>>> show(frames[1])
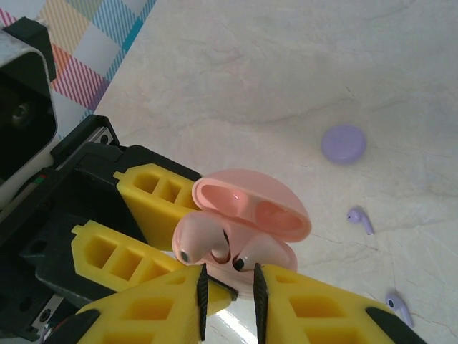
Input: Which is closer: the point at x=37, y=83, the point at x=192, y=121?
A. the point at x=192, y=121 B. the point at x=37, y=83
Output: B
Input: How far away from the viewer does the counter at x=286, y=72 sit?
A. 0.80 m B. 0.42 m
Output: B
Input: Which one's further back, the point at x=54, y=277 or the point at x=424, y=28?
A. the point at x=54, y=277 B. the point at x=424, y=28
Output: B
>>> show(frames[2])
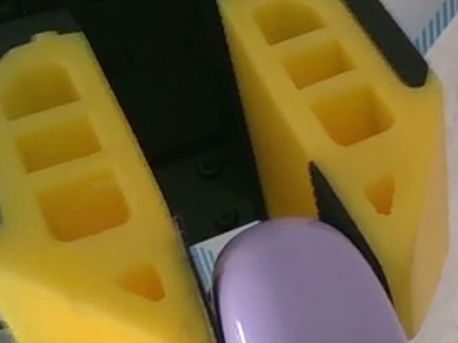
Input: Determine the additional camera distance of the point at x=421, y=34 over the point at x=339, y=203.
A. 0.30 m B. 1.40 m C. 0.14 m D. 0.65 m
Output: D
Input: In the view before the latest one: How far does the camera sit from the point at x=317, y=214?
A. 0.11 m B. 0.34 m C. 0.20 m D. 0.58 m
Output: B
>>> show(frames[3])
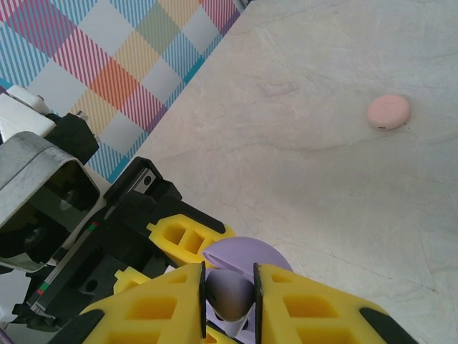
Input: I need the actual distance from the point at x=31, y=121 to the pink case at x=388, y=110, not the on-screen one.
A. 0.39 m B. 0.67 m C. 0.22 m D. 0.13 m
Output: A
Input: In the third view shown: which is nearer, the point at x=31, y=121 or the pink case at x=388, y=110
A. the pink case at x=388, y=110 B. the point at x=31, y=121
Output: B
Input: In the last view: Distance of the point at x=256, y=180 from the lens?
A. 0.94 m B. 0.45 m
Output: B
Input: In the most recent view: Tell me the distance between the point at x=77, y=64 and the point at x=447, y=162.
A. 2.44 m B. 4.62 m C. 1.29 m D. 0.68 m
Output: D
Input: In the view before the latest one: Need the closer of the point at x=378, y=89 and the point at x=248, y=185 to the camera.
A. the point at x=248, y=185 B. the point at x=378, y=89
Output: B
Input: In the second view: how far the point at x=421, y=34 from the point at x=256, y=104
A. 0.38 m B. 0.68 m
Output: B
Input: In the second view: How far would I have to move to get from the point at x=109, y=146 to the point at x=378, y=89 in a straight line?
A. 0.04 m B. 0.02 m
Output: A
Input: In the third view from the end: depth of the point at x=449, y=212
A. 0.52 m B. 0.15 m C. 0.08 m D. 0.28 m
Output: D
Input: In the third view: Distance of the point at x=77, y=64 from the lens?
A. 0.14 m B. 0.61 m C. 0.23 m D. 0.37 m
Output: B
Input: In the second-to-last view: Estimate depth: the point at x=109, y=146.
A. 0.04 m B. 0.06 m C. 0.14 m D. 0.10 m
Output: D
